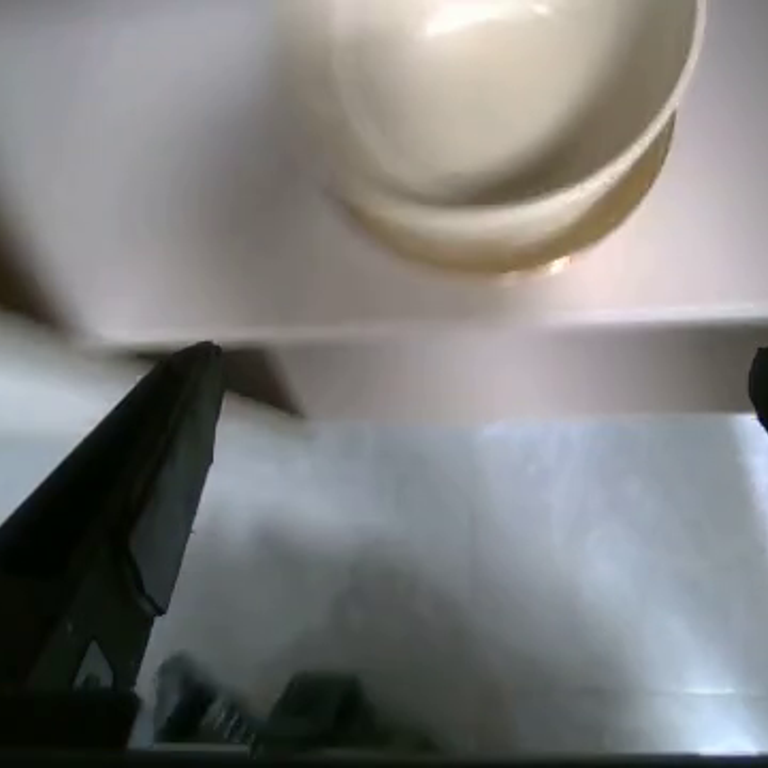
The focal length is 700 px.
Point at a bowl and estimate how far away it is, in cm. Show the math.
Position in the image: (489, 105)
Endpoints: (304, 135), (664, 135)
Apparent span = 664 - 304 = 360 px
Actual span ≈ 13.0 cm
Distance from the camera = focal length * actual span / apparent span = 700 * 13.0 / 360 = 25.3 cm
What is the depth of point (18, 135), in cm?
29.5
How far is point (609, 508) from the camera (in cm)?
65.7
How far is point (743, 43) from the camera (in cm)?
26.4
